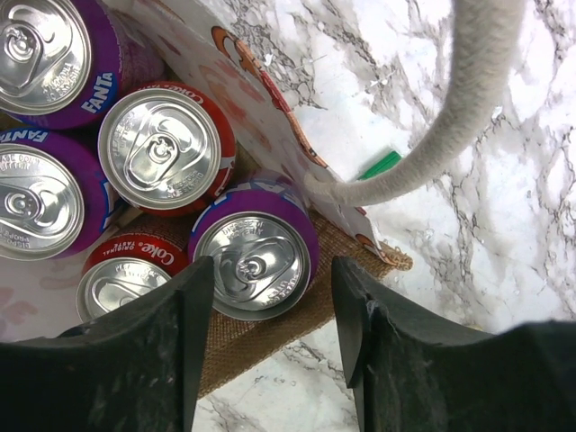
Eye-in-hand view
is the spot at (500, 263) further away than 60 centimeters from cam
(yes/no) No.
